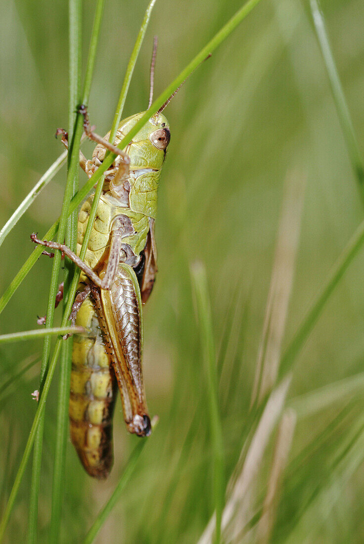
Query: From where this photo was taken, how far away is the green grasshopper at column 115, row 289?
Result: 30 millimetres
Query: what length is the green grasshopper at column 115, row 289
Result: 21 millimetres
